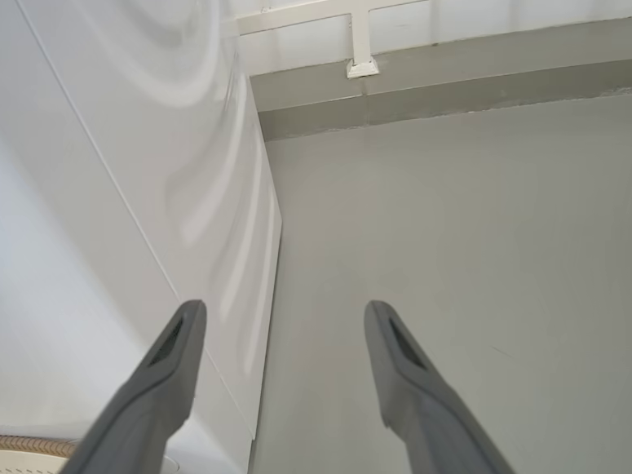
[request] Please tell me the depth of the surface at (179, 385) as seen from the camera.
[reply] 3.0 inches.
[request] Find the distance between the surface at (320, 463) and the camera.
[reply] 15.4 inches.
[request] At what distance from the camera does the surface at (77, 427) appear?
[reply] 11.0 inches.
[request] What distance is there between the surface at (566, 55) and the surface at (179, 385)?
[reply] 40.1 inches.
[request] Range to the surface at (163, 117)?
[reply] 10.1 inches.
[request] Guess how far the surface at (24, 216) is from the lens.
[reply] 5.6 inches.
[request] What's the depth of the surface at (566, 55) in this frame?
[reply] 33.6 inches.
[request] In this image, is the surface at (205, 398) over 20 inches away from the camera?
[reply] No.
